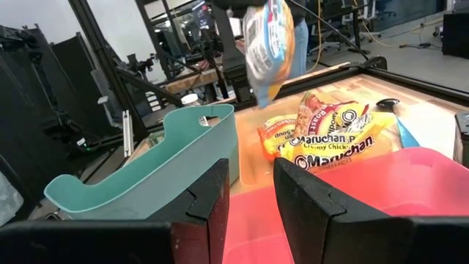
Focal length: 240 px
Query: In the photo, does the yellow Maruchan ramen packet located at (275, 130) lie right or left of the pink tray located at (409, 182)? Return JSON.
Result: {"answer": "left"}
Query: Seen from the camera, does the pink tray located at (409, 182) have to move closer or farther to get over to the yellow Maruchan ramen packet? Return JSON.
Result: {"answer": "farther"}
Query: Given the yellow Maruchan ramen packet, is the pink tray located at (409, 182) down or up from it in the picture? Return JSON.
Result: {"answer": "down"}
